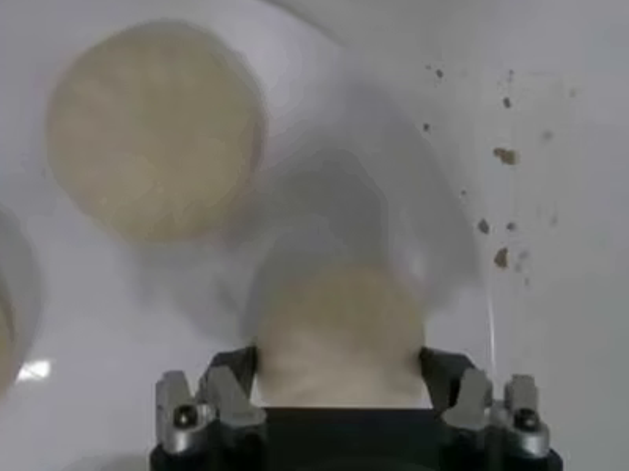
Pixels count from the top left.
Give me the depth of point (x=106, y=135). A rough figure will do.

0.21 meters

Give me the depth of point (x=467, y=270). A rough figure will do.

0.26 meters

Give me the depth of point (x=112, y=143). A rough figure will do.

0.21 meters

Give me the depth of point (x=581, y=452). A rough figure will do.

0.29 meters

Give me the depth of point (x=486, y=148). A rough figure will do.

0.28 meters

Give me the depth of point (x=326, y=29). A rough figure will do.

0.26 meters

